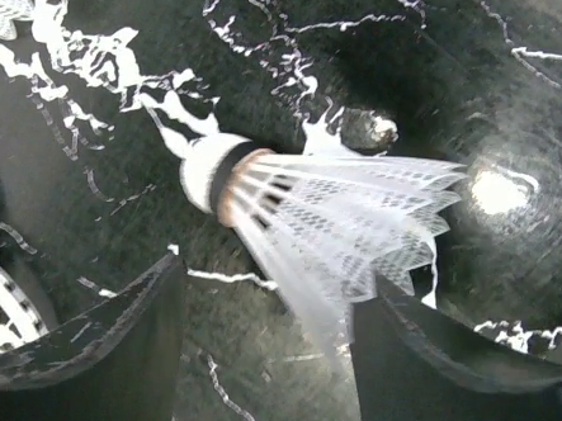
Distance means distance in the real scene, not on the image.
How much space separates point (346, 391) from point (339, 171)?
87 mm

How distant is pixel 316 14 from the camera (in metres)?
0.156

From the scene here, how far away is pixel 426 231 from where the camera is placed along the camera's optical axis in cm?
16.1

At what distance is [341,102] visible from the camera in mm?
160

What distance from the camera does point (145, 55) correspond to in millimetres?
172

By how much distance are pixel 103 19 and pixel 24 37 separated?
1.33 inches

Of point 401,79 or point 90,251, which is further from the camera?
point 90,251

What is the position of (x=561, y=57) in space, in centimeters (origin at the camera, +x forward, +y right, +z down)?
(14.3, 8.0, -4.4)

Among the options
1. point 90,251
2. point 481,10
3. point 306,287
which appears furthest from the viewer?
point 90,251

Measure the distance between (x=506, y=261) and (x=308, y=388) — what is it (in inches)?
3.23

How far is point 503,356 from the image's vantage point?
78mm

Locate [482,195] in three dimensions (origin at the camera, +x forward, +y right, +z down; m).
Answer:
(0.155, 0.063, -0.005)

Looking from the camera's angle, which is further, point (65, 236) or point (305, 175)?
point (65, 236)

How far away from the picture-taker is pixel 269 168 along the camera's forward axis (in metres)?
0.164

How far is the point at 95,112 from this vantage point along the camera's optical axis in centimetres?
18.1

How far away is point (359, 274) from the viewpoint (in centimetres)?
16.5

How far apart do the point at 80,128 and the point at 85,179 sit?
19 mm

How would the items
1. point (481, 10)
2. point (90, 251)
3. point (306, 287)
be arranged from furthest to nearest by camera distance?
point (90, 251), point (306, 287), point (481, 10)

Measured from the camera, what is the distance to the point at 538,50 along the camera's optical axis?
144 millimetres

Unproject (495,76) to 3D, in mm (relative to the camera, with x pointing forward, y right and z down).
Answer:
(148, 64, -40)

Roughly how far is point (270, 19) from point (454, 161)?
7.4cm

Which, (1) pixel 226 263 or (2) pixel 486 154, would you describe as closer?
(2) pixel 486 154

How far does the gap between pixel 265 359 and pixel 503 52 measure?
129 millimetres
